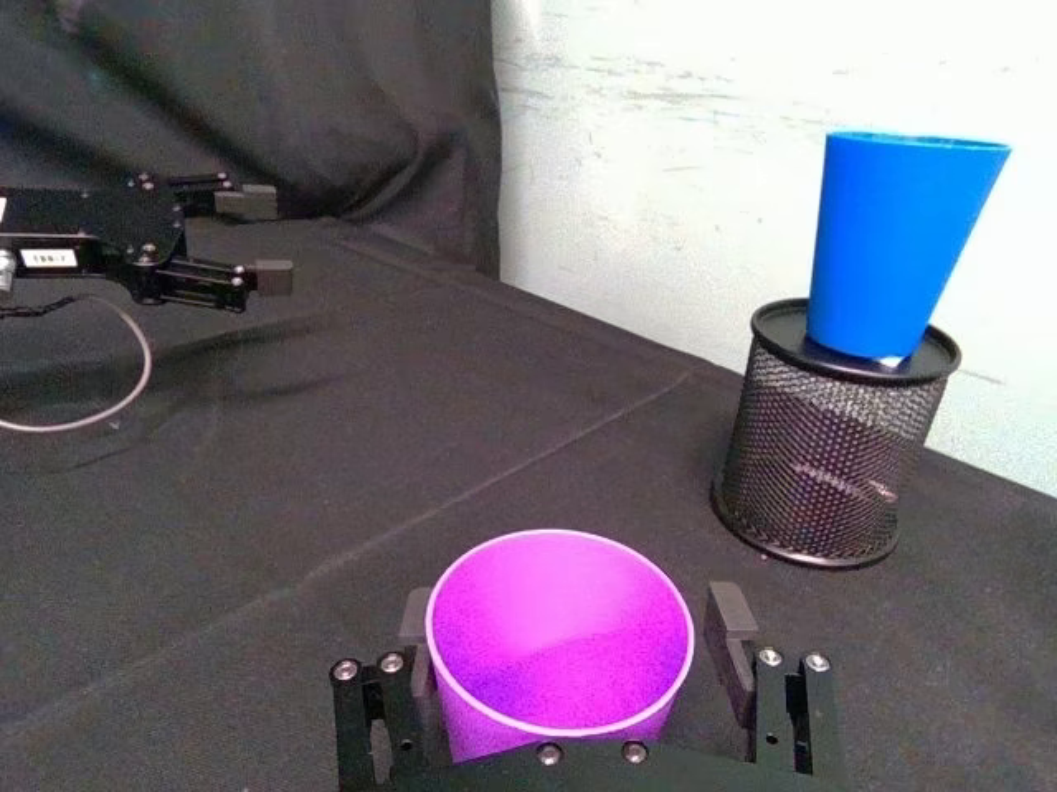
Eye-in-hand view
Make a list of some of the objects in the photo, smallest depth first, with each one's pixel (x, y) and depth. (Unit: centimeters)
- blue cup: [897, 213]; 23.2 cm
- black mesh pen holder: [824, 443]; 26.7 cm

